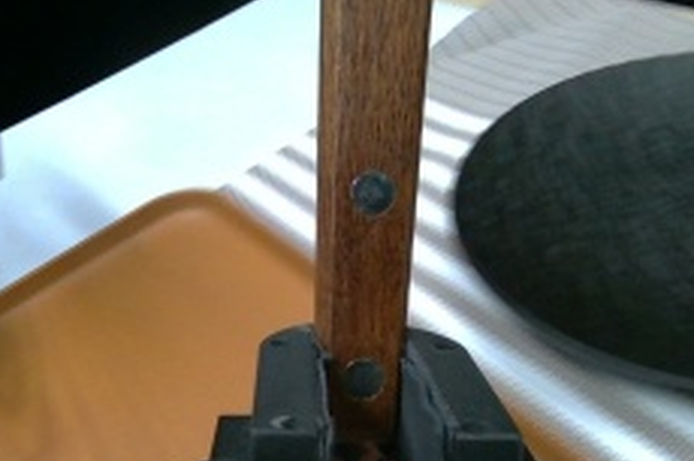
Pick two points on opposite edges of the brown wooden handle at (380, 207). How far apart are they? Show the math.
Physical span: about 1.2 cm
Endpoints: (319, 202), (416, 210)
Span in pixels = sqrt((416 - 319)^2 + (210 - 202)^2) = 97 px
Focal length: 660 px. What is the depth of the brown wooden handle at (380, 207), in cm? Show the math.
Distance = focal length * physical span / span in pixels = 660 * 1.2 / 97 = 8.2 cm
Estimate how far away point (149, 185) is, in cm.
39.8
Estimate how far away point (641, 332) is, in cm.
22.8
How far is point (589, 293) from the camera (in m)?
0.25
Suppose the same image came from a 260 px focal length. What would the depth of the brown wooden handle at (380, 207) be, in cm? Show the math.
Distance = focal length * physical span / span in pixels = 260 * 1.2 / 97 = 3.2 cm
